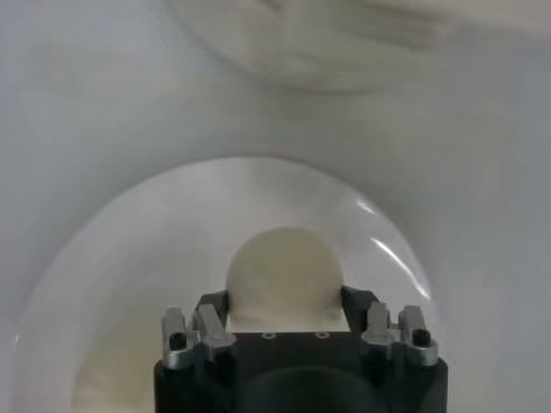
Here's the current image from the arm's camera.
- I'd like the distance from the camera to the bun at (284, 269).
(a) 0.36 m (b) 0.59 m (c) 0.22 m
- (c) 0.22 m
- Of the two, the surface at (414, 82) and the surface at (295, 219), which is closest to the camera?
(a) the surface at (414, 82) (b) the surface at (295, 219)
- (b) the surface at (295, 219)
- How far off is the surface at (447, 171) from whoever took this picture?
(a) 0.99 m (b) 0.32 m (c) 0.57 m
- (b) 0.32 m
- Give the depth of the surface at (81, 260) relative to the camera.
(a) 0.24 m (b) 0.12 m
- (a) 0.24 m
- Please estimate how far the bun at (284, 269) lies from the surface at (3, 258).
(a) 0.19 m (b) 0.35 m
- (a) 0.19 m
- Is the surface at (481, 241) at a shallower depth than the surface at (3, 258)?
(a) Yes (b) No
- (b) No
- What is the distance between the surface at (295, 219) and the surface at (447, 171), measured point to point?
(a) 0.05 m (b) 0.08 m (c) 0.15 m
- (c) 0.15 m
